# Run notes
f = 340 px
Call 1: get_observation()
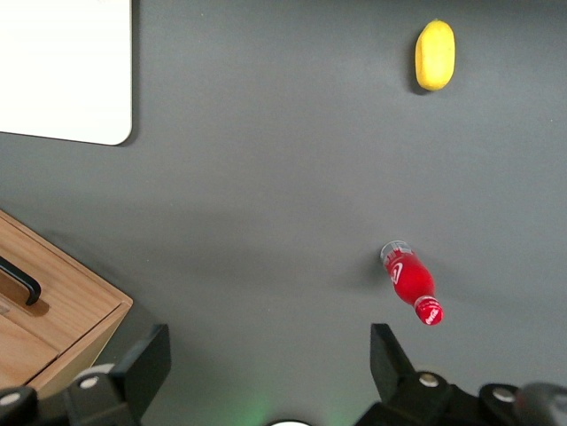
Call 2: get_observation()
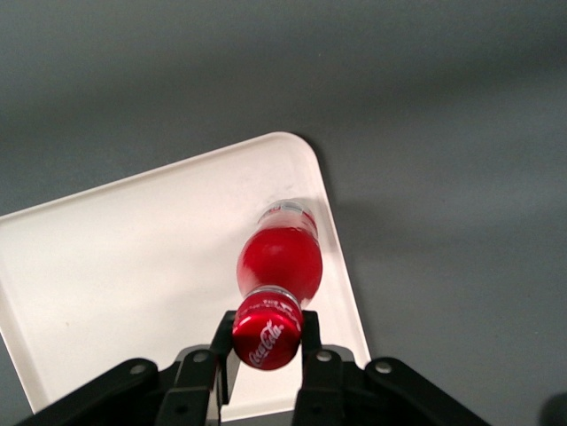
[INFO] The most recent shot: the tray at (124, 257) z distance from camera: 33.9 cm
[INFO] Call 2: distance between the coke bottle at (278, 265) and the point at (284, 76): 19.7 cm
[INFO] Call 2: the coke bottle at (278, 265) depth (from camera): 16.4 cm
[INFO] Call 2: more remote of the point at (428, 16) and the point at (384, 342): the point at (384, 342)
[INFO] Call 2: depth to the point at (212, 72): 30.4 cm
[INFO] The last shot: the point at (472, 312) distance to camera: 31.4 cm
